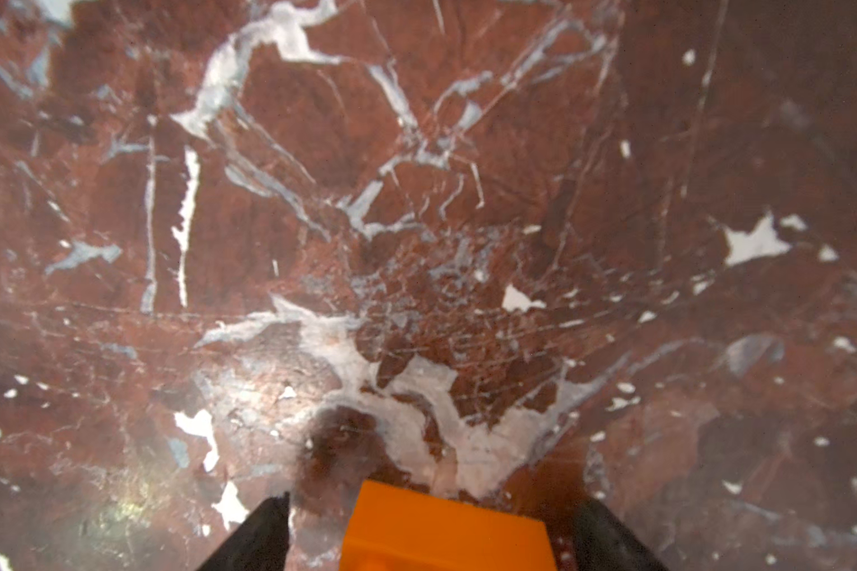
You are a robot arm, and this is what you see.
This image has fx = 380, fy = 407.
Operator: What lateral offset do the fingertips have to make up to be aligned with the orange brick seen at (448, 549) (cm)?
Robot: 0.6 centimeters right or so.
